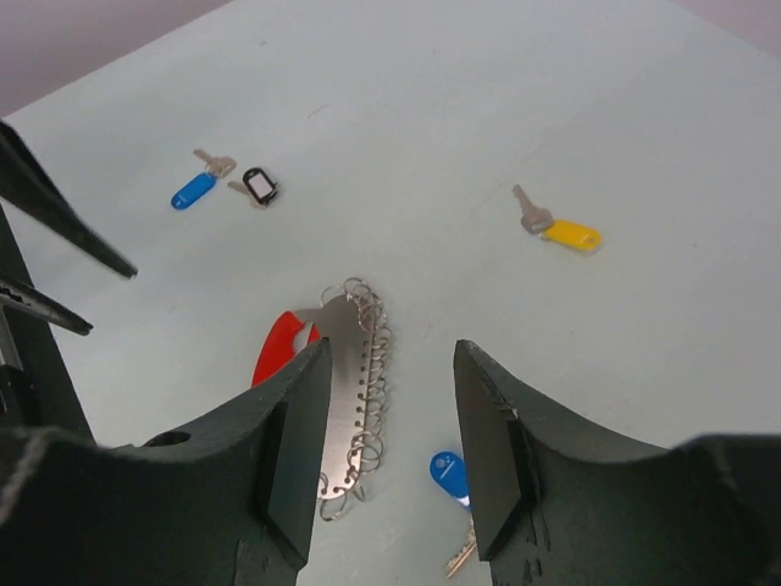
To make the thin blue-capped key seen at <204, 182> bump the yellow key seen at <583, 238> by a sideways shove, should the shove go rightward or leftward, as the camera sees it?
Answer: Rightward.
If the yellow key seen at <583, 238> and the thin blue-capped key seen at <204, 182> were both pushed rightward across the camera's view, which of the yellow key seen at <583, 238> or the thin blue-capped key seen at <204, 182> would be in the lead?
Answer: The yellow key.
